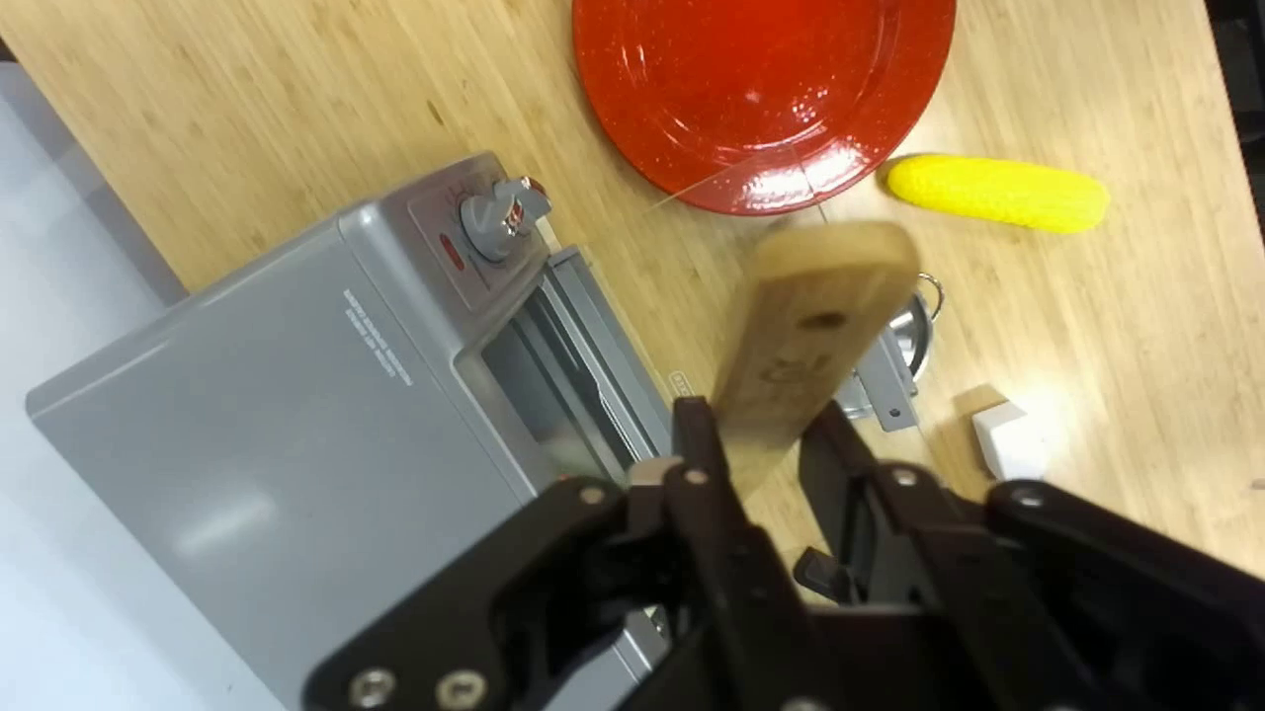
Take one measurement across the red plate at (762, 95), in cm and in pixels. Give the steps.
True size: about 23.3 cm
Edges: (593, 107), (924, 107)
Size in pixels = 924 - 593 = 331 px
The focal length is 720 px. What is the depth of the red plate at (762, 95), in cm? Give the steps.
Depth = focal length * true size / size in pixels = 720 * 23.3 / 331 = 50.7 cm
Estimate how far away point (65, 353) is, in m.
0.533
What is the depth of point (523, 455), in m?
0.351
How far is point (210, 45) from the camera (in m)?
0.512
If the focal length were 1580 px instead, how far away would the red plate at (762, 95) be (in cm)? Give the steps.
Depth = focal length * true size / size in pixels = 1580 * 23.3 / 331 = 111.2 cm
